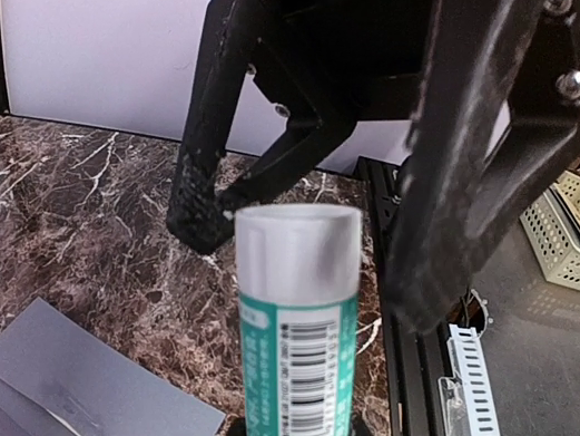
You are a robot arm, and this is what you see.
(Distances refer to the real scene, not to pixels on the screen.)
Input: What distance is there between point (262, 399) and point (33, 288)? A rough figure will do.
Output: 37 centimetres.
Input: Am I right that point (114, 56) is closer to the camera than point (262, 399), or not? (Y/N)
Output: N.
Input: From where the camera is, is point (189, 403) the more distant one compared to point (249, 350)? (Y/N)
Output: Y.
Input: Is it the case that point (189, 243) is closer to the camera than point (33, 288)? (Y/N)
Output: Y.
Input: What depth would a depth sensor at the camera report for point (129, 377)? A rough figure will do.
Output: 29 centimetres.
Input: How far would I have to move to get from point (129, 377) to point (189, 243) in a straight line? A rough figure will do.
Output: 26 centimetres.
